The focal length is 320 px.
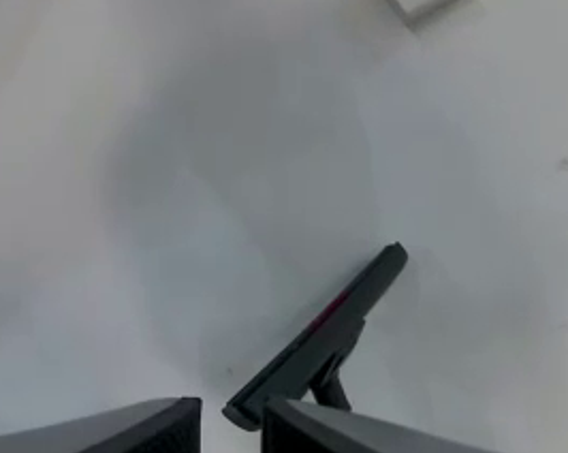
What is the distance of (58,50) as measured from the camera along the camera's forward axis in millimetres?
531

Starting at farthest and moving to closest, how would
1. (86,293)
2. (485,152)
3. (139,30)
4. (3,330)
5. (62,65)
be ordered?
1. (3,330)
2. (86,293)
3. (62,65)
4. (139,30)
5. (485,152)

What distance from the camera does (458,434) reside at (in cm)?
41.7

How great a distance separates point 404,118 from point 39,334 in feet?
3.413

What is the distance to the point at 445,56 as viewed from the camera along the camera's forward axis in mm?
342

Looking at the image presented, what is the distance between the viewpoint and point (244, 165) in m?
0.450

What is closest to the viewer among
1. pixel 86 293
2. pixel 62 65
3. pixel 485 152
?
pixel 485 152

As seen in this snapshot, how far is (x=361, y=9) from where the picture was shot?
1.178 ft

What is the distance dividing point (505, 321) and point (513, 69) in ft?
0.982

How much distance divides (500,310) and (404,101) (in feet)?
0.926

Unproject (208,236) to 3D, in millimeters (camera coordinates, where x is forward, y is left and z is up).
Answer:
(493, 118, -15)

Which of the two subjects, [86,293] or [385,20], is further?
[86,293]

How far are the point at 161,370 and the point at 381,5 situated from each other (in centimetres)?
71.5

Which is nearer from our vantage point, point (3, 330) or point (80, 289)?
point (80, 289)

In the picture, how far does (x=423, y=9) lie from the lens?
32.2cm

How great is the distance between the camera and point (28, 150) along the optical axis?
0.620 meters

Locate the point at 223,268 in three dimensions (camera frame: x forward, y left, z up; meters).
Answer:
(0.496, 0.094, -0.065)

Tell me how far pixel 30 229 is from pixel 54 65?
1.350ft

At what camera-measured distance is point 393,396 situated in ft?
1.449

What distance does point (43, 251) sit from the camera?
2.183ft

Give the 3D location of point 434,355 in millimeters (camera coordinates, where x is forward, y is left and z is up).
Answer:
(412, -209, -172)

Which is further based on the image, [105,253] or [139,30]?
[105,253]

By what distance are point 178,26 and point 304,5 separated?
0.648 feet
